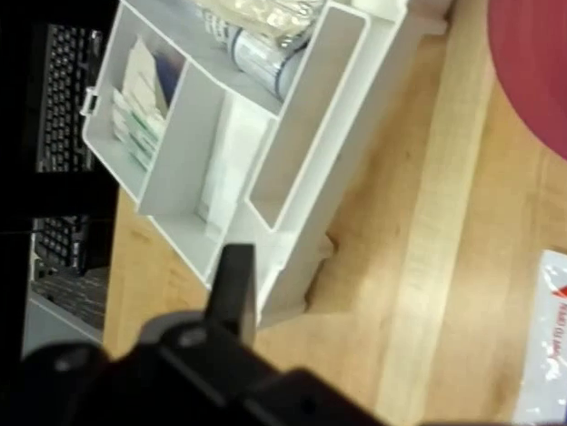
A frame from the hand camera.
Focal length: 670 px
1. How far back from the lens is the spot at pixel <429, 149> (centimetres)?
~31.1 cm
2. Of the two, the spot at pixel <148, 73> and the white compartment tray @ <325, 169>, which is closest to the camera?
the white compartment tray @ <325, 169>
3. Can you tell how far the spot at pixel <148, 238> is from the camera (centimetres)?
~48.5 cm
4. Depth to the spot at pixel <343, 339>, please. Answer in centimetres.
~35.6 cm
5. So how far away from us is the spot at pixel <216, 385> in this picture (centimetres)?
~10.2 cm
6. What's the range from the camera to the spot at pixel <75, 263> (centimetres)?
~107.6 cm
